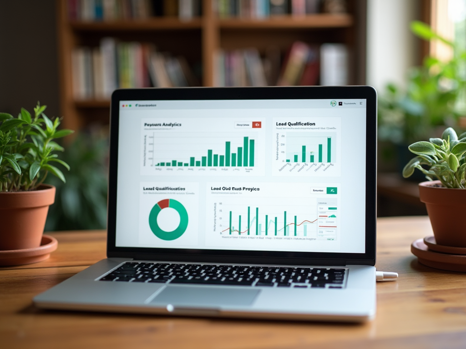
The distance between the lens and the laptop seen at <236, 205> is 81 centimetres.
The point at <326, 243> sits 78 centimetres from the camera.
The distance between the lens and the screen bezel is 79 centimetres.
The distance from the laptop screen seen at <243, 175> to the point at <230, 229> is 7 centimetres.
